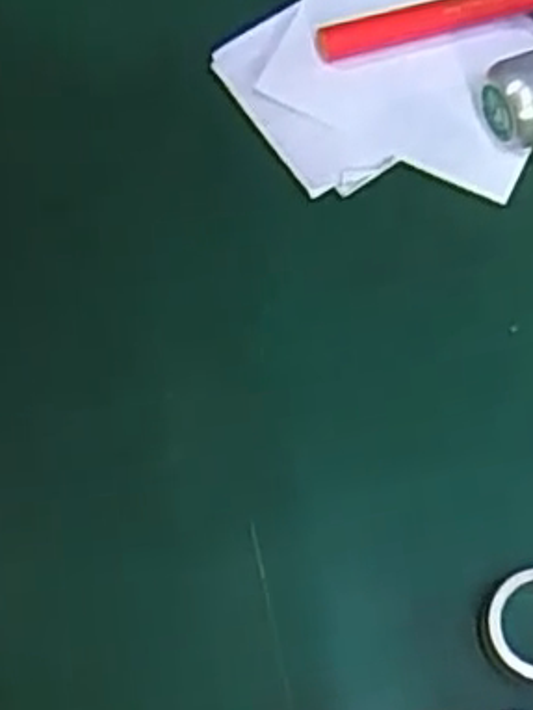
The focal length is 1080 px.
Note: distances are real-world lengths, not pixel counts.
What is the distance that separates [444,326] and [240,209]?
64 millimetres

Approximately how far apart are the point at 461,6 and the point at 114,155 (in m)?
0.102

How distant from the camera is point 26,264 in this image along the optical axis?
0.290 m

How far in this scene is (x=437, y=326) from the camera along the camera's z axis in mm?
273

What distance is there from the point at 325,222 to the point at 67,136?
7.5 cm

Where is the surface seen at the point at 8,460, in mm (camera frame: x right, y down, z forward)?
(-61, 25, 261)

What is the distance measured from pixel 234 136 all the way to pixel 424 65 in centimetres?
5.5

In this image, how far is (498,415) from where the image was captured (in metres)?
0.262

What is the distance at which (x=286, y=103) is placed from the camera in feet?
0.984

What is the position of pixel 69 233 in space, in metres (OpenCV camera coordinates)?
(-0.050, -0.031, 0.291)

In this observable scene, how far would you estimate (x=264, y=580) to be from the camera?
246 mm

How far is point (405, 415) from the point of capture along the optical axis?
0.263 meters

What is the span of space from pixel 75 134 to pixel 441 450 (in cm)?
13.3

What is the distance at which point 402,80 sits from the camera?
0.301 metres

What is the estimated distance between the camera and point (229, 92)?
1.000 feet

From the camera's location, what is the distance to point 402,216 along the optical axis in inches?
11.31

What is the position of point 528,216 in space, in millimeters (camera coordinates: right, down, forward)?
(69, -36, 285)

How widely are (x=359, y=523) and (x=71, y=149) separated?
5.14 inches
